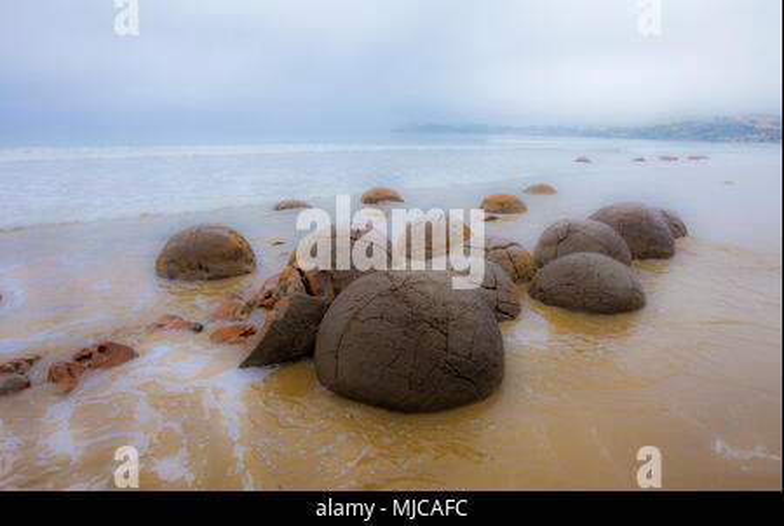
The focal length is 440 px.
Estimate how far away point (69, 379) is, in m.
3.931
